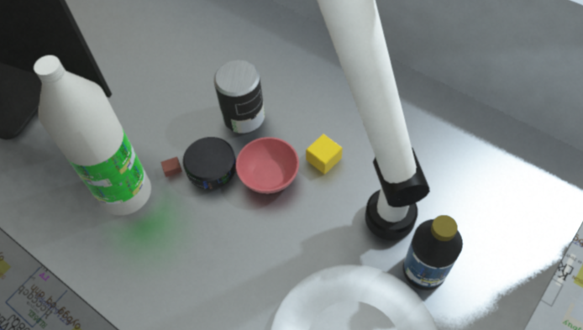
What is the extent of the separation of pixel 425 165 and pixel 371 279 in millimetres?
223

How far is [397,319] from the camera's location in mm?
779

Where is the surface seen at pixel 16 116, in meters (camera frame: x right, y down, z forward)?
(-0.496, -0.088, 0.987)

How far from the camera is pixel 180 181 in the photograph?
3.001 feet

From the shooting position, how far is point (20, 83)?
102.6 cm

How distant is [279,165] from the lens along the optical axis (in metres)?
0.92

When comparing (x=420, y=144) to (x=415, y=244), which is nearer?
(x=415, y=244)

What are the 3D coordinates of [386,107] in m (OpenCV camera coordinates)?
(0.096, -0.058, 0.571)

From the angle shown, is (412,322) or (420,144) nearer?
(412,322)

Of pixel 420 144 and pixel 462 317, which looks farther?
pixel 420 144

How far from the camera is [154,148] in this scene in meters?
0.95

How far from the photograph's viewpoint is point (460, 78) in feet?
3.36

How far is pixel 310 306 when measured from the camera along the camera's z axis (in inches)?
31.10

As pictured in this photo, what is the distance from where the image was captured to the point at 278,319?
77.2 cm

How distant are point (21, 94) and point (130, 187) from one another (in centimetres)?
35.0

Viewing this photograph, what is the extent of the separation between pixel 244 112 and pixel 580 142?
57.1 cm

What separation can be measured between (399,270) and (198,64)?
20.84 inches
